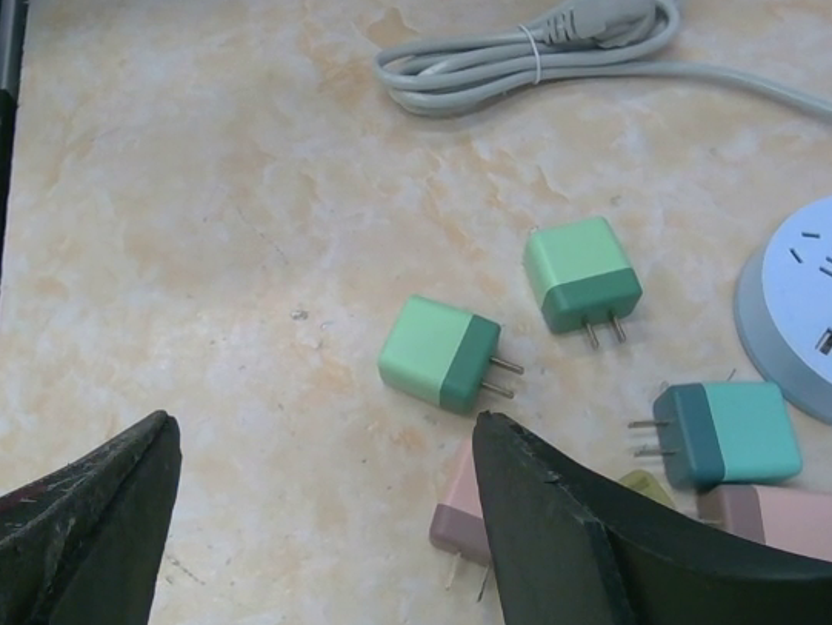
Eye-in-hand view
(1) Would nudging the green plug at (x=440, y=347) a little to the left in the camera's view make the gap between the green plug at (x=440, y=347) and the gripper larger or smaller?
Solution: smaller
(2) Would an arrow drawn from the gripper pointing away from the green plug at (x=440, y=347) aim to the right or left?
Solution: left
